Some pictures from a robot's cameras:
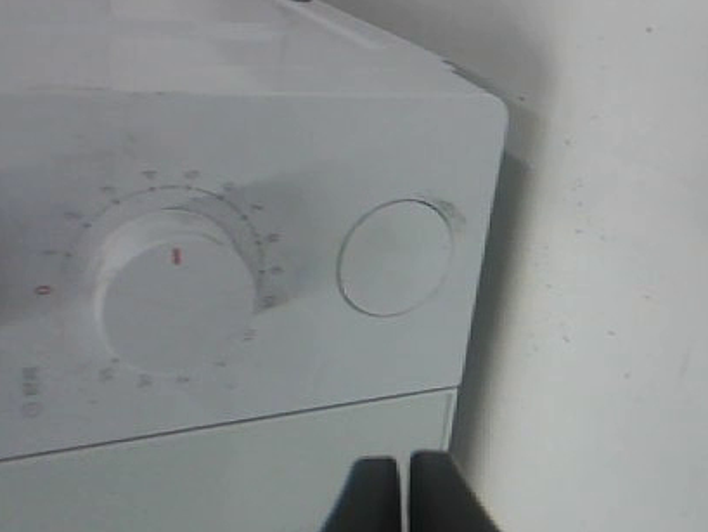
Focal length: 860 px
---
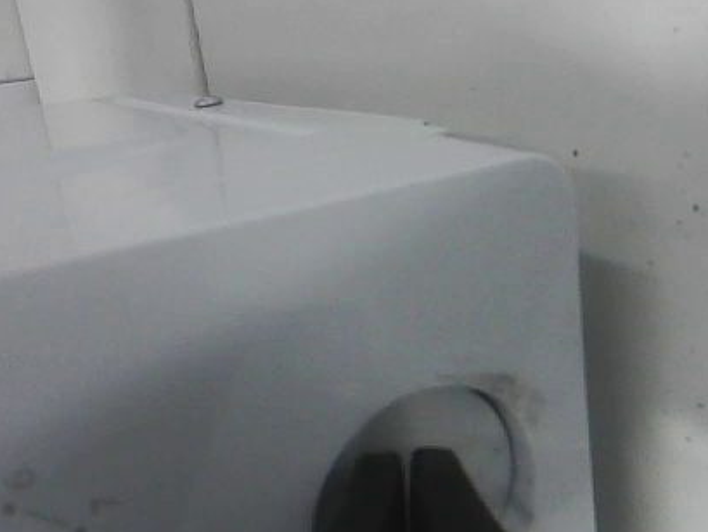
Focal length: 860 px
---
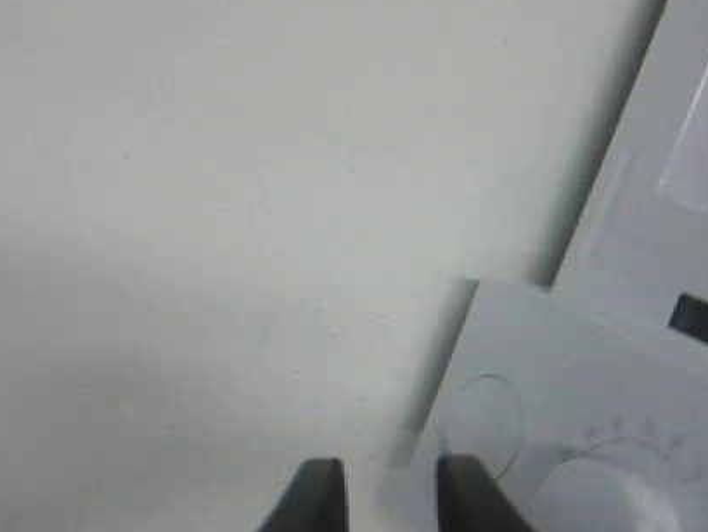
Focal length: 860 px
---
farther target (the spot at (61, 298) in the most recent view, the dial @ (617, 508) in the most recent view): spot at (61, 298) in the most recent view
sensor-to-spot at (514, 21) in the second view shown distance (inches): 6.2
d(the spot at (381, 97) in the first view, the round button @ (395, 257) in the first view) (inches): 1.7
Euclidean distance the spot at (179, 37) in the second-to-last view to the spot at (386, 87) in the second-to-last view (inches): 6.9
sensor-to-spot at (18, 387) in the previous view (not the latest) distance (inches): 3.7
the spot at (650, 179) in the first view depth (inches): 8.4
